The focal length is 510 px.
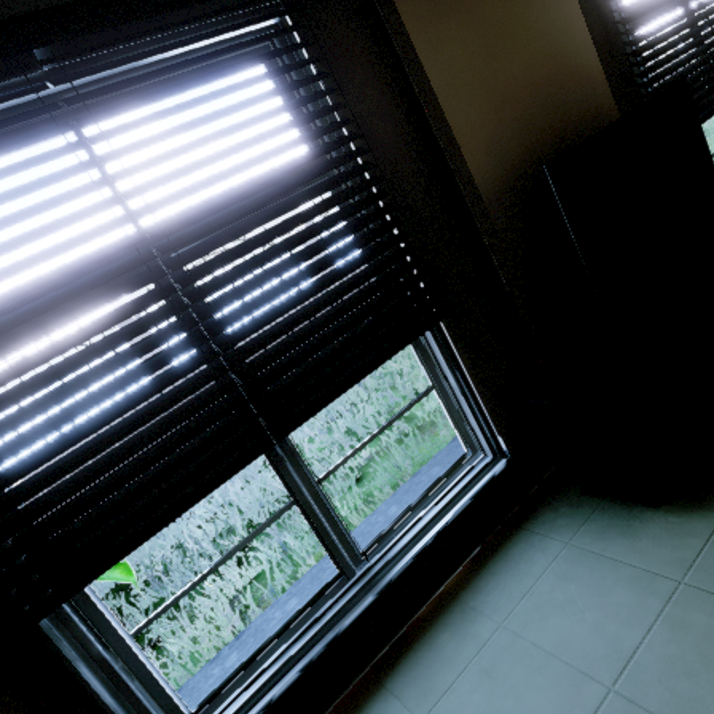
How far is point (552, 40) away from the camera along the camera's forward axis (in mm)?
2842

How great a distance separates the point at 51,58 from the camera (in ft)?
5.59

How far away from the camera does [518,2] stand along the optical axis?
272 centimetres

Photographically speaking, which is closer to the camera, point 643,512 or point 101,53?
point 101,53

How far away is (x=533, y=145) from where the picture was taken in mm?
2745

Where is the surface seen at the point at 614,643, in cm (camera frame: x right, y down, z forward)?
(93, 103, 184)

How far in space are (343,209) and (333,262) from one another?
0.86 feet

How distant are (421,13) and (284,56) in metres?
0.74

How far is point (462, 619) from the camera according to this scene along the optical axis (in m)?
2.26

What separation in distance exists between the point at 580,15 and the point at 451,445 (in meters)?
3.16

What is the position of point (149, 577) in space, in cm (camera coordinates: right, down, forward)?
(-198, 211, 484)

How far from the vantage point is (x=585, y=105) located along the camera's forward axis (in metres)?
2.97

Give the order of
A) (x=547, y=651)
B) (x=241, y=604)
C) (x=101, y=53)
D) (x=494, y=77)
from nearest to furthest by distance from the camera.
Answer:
(x=101, y=53)
(x=547, y=651)
(x=494, y=77)
(x=241, y=604)

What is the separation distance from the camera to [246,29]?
81.8 inches

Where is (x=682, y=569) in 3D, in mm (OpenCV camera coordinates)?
(1249, 819, 1959)

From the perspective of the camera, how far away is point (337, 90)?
2206 millimetres

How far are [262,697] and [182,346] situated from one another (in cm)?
143

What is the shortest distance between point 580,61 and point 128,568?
504cm

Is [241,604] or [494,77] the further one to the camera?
[241,604]

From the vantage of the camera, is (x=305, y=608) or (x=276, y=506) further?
(x=276, y=506)

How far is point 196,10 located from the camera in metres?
1.95

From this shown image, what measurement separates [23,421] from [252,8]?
70.8 inches

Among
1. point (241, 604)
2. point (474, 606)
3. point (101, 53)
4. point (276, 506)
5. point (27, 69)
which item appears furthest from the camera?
point (276, 506)
